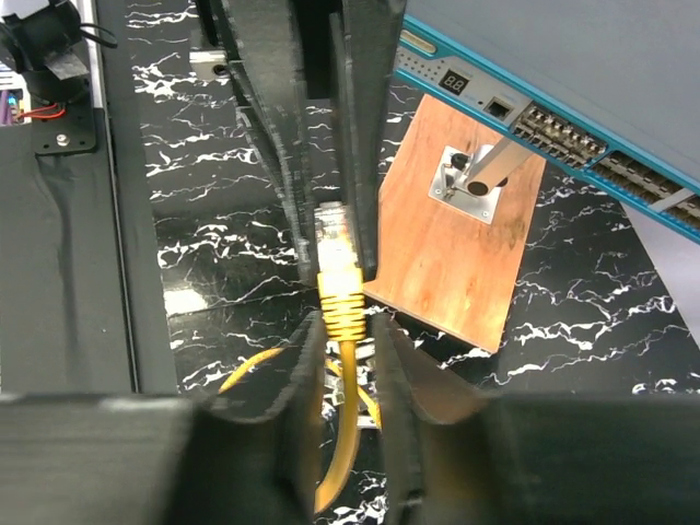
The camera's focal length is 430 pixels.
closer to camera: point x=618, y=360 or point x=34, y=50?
point x=34, y=50

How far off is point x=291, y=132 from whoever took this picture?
0.119 m

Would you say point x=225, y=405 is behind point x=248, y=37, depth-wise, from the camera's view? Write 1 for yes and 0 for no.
0

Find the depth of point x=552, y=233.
0.642 m

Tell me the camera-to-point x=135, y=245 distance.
0.509 m

